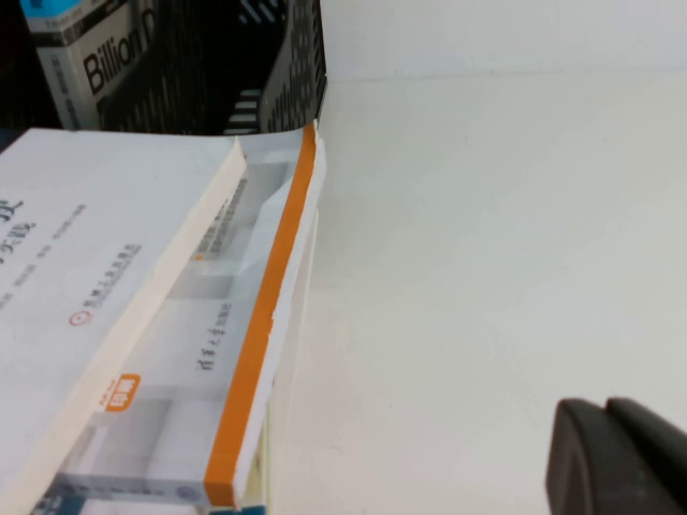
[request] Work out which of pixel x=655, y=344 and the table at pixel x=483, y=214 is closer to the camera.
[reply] It's pixel x=655, y=344.
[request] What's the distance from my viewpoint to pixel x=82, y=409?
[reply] Around 195 millimetres.
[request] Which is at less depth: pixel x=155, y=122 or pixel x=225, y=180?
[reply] That would be pixel x=225, y=180.
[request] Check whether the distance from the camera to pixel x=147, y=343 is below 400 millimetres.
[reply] yep
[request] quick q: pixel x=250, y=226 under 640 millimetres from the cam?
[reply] yep
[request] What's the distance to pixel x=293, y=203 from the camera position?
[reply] Pixel x=293, y=203 sits about 266 millimetres away.
